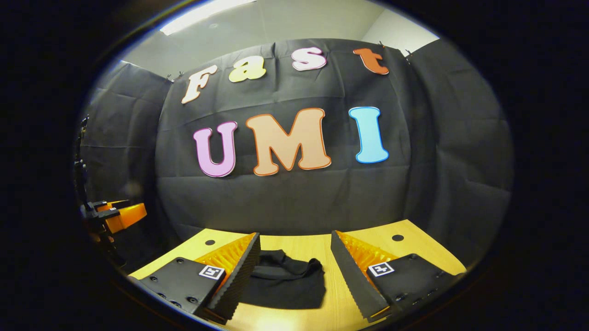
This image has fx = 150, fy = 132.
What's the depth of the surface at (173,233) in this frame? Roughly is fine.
80 cm
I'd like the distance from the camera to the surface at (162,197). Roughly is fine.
78 cm
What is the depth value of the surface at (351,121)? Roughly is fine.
60 cm
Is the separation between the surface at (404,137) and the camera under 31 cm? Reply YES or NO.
NO
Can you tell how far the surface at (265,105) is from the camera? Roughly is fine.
64 cm
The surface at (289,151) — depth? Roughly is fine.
64 cm
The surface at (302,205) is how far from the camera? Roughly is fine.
66 cm
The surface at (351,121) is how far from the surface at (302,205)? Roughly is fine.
49 cm
